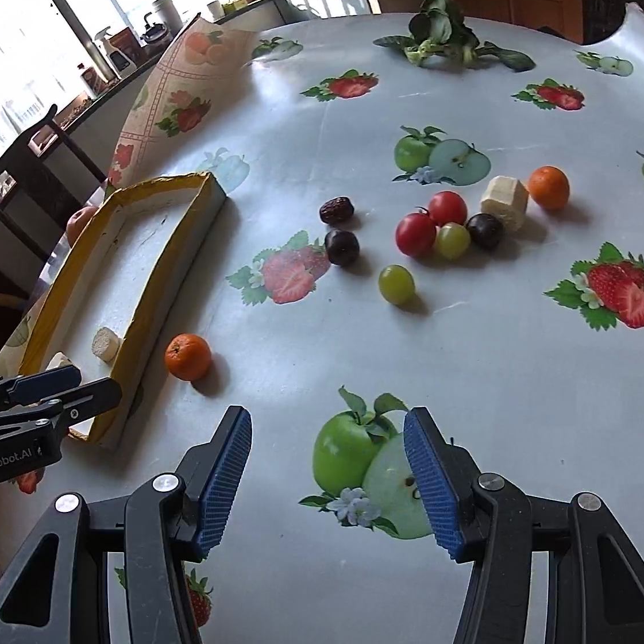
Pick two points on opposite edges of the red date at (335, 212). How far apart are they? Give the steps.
True size ~ 3.0 cm
Edge pixels: (320, 218), (353, 205)
Size in the image = sqrt((353 - 320)**2 + (218 - 205)**2) = 35 px
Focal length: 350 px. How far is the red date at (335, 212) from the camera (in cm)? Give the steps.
Depth = focal length * true size / size in the image = 350 * 3.0 / 35 = 30.0 cm
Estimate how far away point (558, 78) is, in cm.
28.8
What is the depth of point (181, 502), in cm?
7.2
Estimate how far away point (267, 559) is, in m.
0.167
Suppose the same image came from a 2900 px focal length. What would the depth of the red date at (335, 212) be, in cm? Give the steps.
Depth = focal length * true size / size in the image = 2900 * 3.0 / 35 = 248.6 cm
